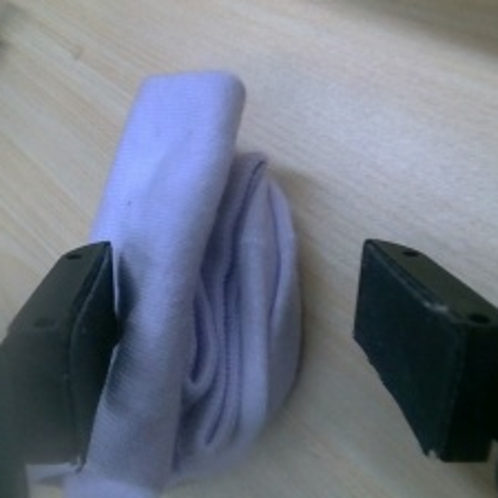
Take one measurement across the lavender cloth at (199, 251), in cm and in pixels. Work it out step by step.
True size ≈ 8.2 cm
Endpoints: (174, 480), (219, 73)
Apparent size = √((219 − 174)² + (480 − 73)²) = 409 px
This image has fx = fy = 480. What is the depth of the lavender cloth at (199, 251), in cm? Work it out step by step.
Depth = focal length × true size ÷ apparent size = 480 × 8.2 ÷ 409 = 9.6 cm
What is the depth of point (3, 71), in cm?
20.1
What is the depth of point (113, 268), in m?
0.097
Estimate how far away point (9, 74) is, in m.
0.199
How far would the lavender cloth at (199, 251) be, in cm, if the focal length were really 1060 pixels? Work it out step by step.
Depth = focal length × true size ÷ apparent size = 1060 × 8.2 ÷ 409 = 21.3 cm
